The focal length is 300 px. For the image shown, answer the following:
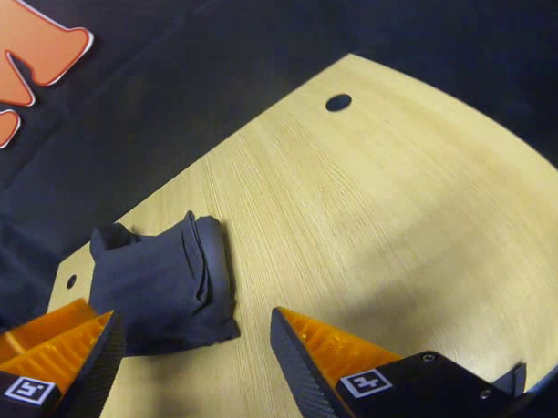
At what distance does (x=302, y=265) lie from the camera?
37.8 cm

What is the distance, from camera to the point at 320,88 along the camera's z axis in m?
0.57

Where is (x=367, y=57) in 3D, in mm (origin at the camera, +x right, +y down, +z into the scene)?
(228, -366, 555)

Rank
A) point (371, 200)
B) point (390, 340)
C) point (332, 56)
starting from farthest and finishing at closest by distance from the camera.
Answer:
point (332, 56) > point (371, 200) > point (390, 340)

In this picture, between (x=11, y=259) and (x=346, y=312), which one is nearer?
(x=346, y=312)

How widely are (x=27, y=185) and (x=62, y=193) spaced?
0.300 ft

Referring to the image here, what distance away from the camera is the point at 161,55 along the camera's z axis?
0.39 m

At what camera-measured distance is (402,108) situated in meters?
0.45

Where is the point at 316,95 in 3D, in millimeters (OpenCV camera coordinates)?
(92, -260, 563)

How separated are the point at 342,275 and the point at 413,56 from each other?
582mm

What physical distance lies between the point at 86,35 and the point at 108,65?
75mm

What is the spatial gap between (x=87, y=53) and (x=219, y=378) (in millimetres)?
587

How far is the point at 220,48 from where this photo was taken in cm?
42.8

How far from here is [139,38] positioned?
350 millimetres

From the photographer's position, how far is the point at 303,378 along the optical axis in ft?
0.32

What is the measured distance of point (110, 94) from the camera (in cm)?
40.7

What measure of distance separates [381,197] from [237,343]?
285 millimetres

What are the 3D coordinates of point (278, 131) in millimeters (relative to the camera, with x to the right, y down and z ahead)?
(5, -170, 554)

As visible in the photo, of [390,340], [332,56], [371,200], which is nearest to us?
[390,340]

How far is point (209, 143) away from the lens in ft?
1.92

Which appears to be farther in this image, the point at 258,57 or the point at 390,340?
the point at 258,57

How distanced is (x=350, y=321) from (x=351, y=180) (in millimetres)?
219

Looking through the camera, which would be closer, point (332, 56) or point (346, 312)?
point (346, 312)
